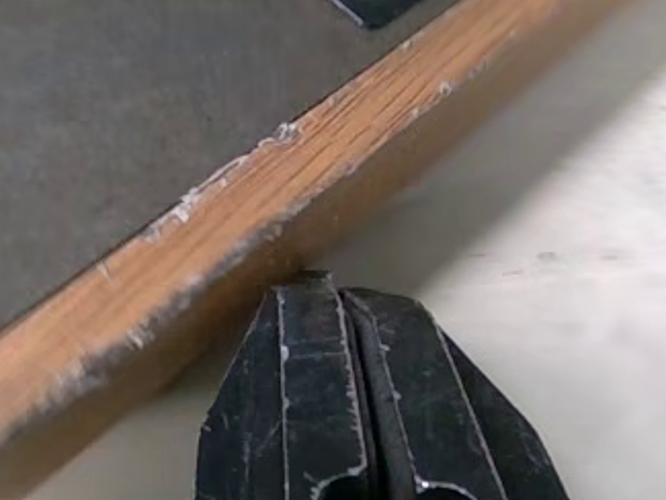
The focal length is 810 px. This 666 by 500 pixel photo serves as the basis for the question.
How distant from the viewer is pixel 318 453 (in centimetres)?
6.7

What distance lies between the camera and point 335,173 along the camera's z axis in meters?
0.103

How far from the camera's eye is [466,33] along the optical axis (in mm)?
119

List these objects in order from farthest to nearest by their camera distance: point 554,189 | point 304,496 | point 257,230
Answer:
point 554,189
point 257,230
point 304,496

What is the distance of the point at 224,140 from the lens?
103mm

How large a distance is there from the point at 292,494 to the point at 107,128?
0.058 metres

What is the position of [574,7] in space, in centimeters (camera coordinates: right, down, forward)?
(3.8, -3.9, 13.2)

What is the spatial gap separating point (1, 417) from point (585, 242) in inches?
3.53

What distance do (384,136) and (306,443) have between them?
0.169 ft

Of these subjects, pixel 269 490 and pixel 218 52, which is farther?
pixel 218 52

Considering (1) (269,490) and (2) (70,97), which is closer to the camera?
(1) (269,490)

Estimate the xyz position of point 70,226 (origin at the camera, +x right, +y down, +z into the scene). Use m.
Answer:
(-0.031, -0.003, 0.094)

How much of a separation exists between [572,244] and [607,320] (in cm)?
1.3

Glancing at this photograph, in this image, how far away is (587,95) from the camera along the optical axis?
14.1cm

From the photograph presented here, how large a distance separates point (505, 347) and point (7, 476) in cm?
6.9

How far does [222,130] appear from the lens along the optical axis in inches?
4.08

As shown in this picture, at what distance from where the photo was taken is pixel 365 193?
0.115 metres

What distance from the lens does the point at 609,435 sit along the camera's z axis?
11.3cm

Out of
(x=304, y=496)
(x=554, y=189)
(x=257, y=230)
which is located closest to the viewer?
(x=304, y=496)

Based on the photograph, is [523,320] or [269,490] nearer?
[269,490]

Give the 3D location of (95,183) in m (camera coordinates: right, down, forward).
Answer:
(-0.029, -0.008, 0.097)

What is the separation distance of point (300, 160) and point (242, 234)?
1.3 cm

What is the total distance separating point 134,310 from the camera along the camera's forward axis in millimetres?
89
